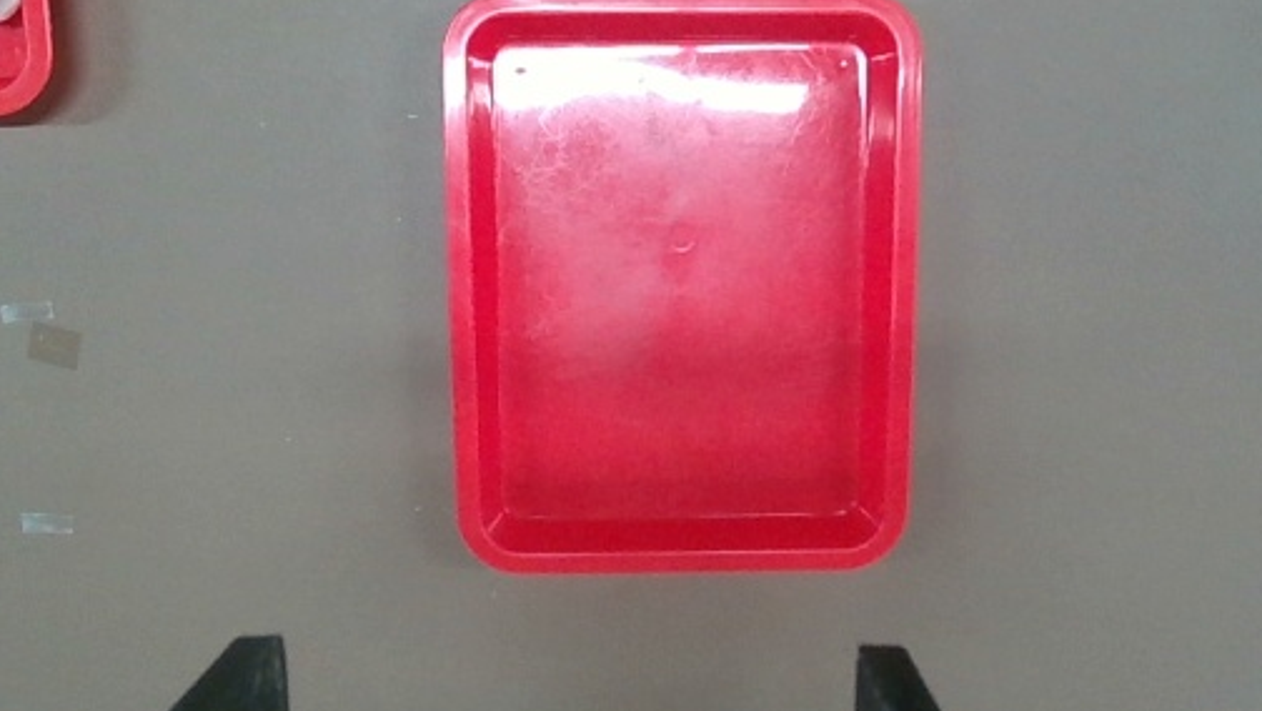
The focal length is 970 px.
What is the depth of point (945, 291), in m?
0.58
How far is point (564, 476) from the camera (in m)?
0.59
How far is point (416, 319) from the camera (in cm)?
57.9
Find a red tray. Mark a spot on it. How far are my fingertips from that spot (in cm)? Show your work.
Where the fingertips would meet: pixel (581, 664), depth ≈ 16.4 cm
Red tray: pixel (679, 163), depth ≈ 56.5 cm
Ahead = object depth - fingertip depth = 56.5 - 16.4 = 40.1 cm
Right of the fingertips ≈ 3.1 cm
Down from the fingertips ≈ -14.6 cm
Total distance = sqrt(ahead^2 + right^2 + down^2) = sqrt(40.1^2 + 3.1^2 + (-14.6)^2) = 42.8 cm
